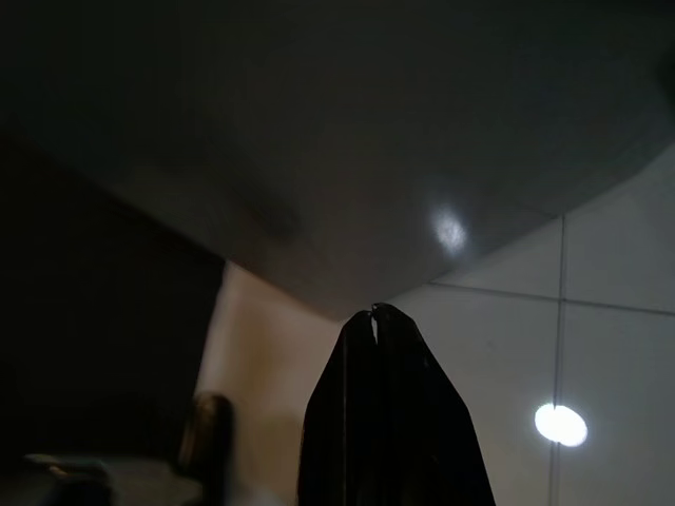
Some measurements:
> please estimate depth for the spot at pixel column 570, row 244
It's about 683 millimetres away.
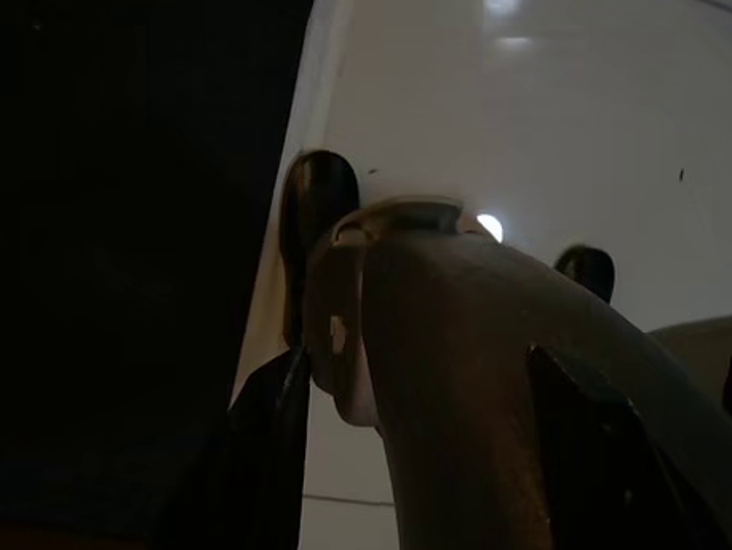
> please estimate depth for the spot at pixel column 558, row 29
It's about 586 millimetres away.
